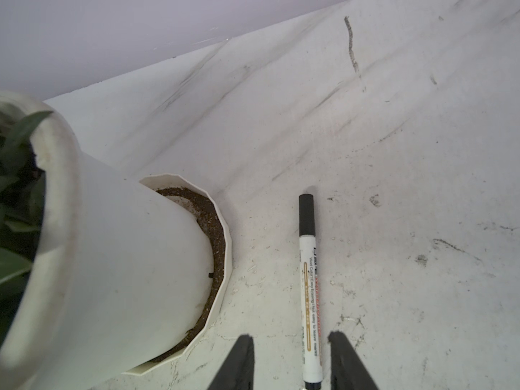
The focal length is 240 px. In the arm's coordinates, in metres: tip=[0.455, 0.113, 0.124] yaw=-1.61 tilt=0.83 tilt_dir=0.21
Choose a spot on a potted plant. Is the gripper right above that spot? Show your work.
Potted plant: at (105, 260)
Spot straight below the gripper: (318, 321)
Gap right in the image ~ -0.081 m
Gap up in the image ~ 0.033 m
Image right, in the arm's axes = (cos(yaw), sin(yaw)) = (cos(-1.61), sin(-1.61)) = (-0.039, -0.999)
Image up, in the arm's axes = (-sin(yaw), cos(yaw)) = (0.999, -0.039)
Move = gap right * image right + gap up * image up = -0.081 * (-0.039, -0.999) + 0.033 * (0.999, -0.039) = (0.036, 0.080) m
Goal = tip + move = (0.455, 0.113) + (0.036, 0.080) = (0.491, 0.193) m
Distance to move = sqrt(0.036**2 + 0.080**2) = 0.088 m
Lined up (within 0.02 m)? 0.088 >= 0.02, so no
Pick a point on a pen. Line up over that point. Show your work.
Pen: at (309, 290)
Spot straight below the gripper: (318, 321)
Gap right in the image ~ -0.006 m
Gap up in the image ~ 0.022 m
Image right, in the arm's axes = (cos(yaw), sin(yaw)) = (cos(-1.61), sin(-1.61)) = (-0.039, -0.999)
Image up, in the arm's axes = (-sin(yaw), cos(yaw)) = (0.999, -0.039)
Move = gap right * image right + gap up * image up = -0.006 * (-0.039, -0.999) + 0.022 * (0.999, -0.039) = (0.022, 0.005) m
Goal = tip + move = (0.455, 0.113) + (0.022, 0.005) = (0.477, 0.118) m
Distance to move = sqrt(0.022**2 + 0.005**2) = 0.023 m
Lined up already (within 0.02 m)? 0.023 >= 0.02, so no
